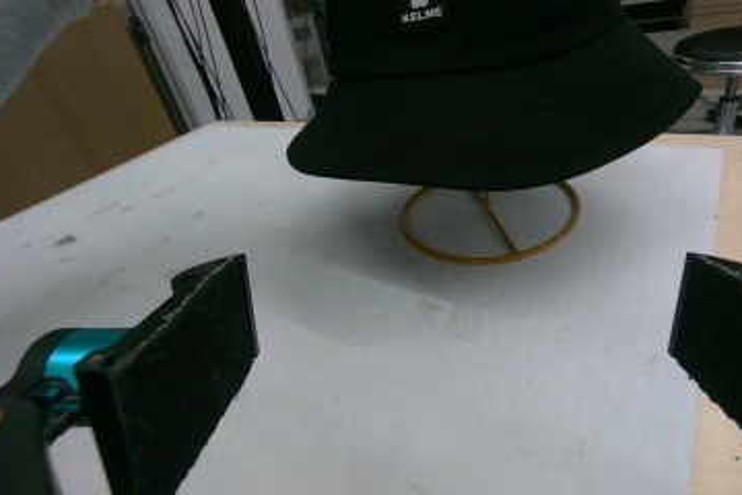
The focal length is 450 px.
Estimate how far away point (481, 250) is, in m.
0.344
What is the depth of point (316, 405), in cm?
25.4
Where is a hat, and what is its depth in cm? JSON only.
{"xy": [495, 95], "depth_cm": 23.8}
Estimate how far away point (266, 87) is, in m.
1.502
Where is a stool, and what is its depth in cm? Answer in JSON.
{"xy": [734, 52], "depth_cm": 110.9}
